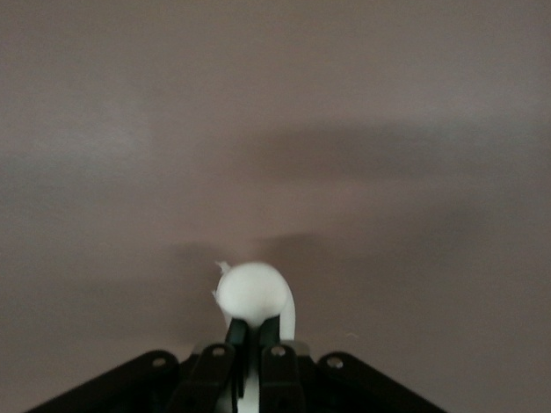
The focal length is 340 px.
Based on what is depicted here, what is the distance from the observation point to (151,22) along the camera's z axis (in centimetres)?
18.0

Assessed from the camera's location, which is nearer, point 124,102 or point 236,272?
point 236,272

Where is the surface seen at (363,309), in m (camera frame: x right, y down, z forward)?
(0.056, 0.065, 0.214)

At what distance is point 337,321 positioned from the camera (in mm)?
214

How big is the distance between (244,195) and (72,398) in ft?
0.416

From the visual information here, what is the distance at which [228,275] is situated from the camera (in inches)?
6.35

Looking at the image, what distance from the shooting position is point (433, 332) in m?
0.220

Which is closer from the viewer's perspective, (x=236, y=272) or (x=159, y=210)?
(x=236, y=272)

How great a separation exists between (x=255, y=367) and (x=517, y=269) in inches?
7.25

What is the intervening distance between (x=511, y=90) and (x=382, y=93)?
0.078 m

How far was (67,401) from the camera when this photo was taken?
3.59 inches

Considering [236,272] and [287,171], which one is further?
[287,171]

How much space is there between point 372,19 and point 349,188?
0.308 ft

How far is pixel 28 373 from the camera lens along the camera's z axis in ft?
0.678

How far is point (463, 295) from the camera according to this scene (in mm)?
217

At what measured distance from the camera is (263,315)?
5.70 inches

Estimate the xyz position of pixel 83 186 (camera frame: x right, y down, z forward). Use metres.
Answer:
(-0.108, -0.011, 0.192)

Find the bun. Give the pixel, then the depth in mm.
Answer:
(253, 293), 152 mm
